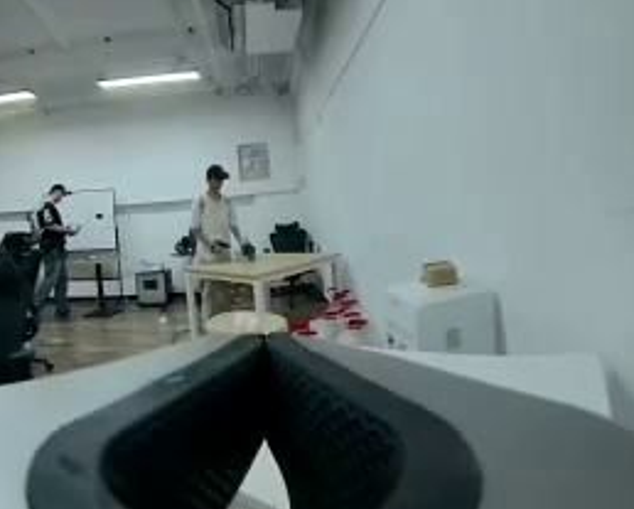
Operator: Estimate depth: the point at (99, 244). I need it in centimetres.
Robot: Maybe 537.0 cm.
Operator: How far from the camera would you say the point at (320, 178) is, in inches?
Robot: The depth is 168.0 in.
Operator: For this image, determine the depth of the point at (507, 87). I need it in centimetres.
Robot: 96.0 cm.
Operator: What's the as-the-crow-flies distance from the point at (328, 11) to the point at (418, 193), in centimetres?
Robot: Close to 213.1 cm.
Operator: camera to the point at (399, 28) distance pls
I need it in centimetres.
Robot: It's roughly 154.9 cm from the lens.
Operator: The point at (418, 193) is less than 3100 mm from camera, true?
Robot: yes
